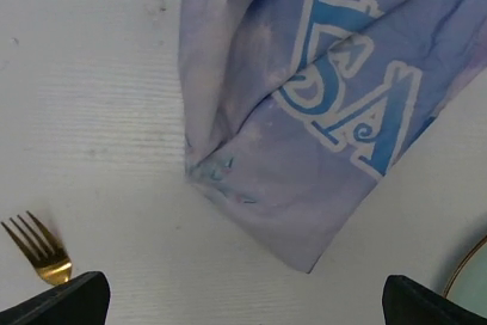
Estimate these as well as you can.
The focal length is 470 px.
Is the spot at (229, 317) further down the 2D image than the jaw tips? Yes.
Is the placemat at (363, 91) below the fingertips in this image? No.
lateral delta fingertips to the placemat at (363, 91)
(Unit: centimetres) 7.4 cm to the right.
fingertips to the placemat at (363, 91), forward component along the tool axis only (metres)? 0.196 m.
